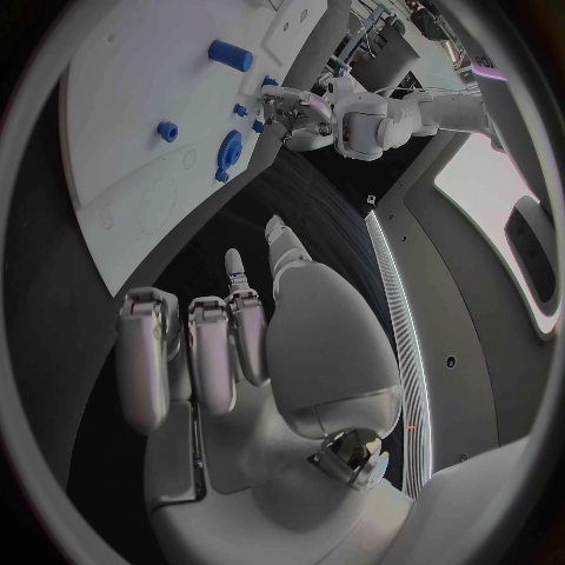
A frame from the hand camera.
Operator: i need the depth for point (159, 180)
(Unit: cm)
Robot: 13.0 cm
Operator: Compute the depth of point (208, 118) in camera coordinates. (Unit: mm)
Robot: 142 mm
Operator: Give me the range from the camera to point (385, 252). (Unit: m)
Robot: 1.862 m
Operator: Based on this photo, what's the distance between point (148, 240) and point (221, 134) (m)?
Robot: 0.163 m
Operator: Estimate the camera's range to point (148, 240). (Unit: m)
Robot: 0.160 m
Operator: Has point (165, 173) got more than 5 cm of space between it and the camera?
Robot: Yes
